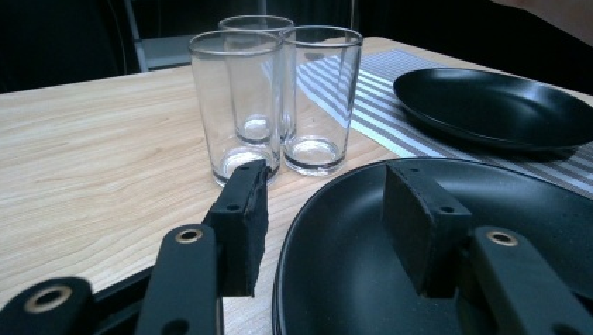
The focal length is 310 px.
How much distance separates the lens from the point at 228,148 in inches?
8.78

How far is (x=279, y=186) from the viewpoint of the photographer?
0.253 m

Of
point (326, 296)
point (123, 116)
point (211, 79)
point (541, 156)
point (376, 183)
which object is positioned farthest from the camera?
point (123, 116)

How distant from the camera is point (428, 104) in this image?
14.70 inches

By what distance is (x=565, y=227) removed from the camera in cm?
18.8

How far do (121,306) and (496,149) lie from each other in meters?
0.343

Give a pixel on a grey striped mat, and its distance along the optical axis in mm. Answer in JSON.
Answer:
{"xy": [378, 104], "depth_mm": 390}

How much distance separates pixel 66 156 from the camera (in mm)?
280

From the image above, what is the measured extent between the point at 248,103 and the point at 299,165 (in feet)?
0.264

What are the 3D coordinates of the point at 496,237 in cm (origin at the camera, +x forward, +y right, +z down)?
(6.8, 4.5, 1.6)

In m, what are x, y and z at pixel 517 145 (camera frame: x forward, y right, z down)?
(0.268, 0.195, -0.019)

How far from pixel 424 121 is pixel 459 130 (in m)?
0.041

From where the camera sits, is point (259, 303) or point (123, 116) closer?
point (259, 303)

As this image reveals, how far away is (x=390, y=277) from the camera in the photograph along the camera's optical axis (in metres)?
0.172

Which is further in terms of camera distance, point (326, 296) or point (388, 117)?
point (388, 117)

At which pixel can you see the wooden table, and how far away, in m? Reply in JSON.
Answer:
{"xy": [88, 161], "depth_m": 0.276}

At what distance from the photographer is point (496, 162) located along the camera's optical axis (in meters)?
0.288

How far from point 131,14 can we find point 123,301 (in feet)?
5.922

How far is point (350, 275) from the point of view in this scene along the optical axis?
0.548 ft
